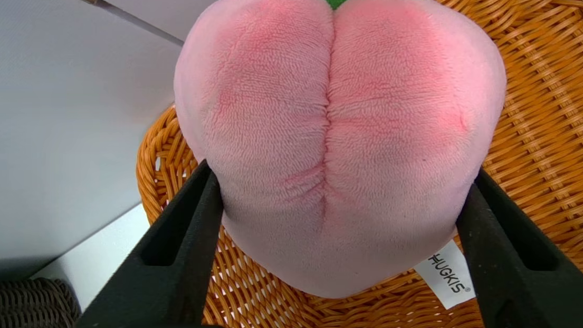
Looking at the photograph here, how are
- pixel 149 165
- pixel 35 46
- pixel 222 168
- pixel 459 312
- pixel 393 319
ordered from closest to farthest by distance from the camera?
pixel 222 168 < pixel 35 46 < pixel 459 312 < pixel 393 319 < pixel 149 165

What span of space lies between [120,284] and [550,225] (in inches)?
8.68

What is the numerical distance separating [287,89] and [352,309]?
7.42 inches

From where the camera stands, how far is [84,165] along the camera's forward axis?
0.248 meters

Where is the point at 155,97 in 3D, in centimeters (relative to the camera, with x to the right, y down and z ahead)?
(-8.2, -4.0, 21.1)

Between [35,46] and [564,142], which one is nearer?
[35,46]

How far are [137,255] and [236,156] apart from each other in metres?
0.032

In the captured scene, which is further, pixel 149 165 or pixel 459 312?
pixel 149 165

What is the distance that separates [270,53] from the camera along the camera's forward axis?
0.273 ft

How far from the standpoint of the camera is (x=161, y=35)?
0.167 m

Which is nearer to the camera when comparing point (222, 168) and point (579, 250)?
point (222, 168)

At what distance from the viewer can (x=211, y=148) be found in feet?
0.301

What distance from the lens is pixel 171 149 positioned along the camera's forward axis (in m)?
0.224

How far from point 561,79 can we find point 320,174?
7.47 inches

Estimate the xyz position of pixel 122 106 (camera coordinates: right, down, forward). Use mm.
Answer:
(-99, -33, 205)

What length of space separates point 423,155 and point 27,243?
15.42 inches

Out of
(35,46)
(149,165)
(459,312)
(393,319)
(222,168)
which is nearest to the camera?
(222,168)

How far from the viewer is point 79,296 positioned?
1.255ft

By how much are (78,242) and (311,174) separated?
39.9 centimetres

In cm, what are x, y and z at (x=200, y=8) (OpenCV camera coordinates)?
(-4.2, -7.2, 16.3)

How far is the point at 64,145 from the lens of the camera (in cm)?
21.6

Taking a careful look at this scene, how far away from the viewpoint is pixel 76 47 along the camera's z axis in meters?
0.154

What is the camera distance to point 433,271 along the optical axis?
17.5cm
